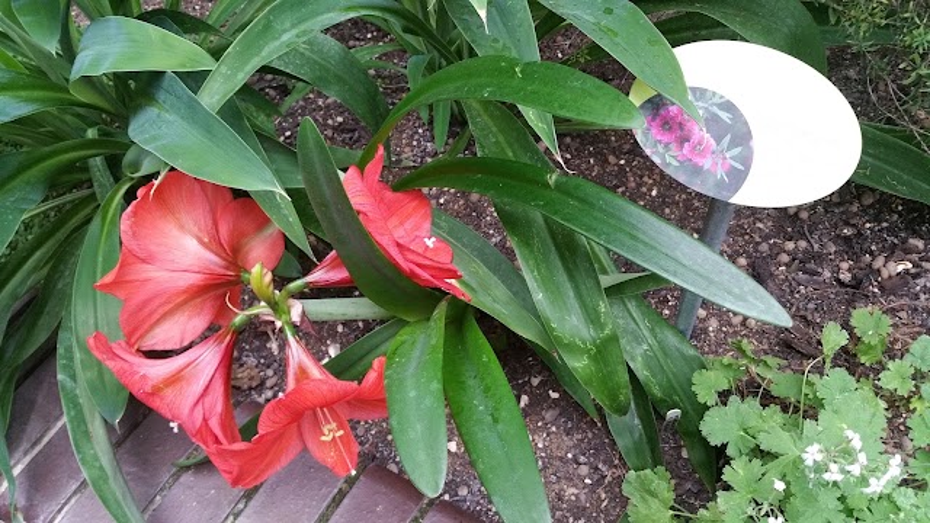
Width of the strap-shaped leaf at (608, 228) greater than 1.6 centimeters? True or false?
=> True.
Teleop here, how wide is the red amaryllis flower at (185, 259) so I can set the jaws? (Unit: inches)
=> 5.8 inches.
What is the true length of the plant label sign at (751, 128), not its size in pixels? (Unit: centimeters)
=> 18.0 centimeters.
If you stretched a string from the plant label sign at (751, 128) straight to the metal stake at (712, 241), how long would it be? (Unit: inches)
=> 6.0 inches.
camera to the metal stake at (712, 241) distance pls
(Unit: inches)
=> 43.3 inches.
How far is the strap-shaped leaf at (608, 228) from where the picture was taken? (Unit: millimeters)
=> 1035 millimeters.
